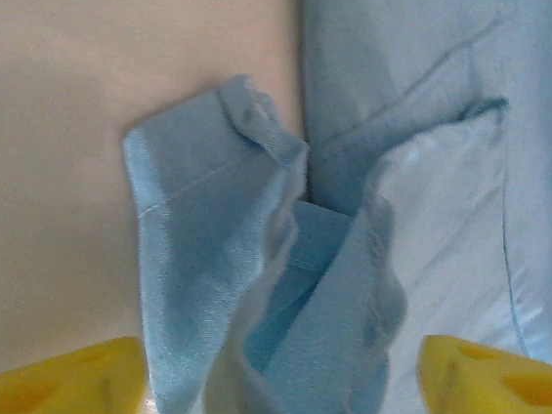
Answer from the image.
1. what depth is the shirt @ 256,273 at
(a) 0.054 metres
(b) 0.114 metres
(b) 0.114 metres
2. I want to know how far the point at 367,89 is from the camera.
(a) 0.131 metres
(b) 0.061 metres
(a) 0.131 metres
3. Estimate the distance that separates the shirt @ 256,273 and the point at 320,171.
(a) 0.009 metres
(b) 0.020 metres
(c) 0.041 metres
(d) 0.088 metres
(c) 0.041 metres
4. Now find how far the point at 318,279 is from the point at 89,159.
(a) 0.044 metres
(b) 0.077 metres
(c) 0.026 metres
(b) 0.077 metres
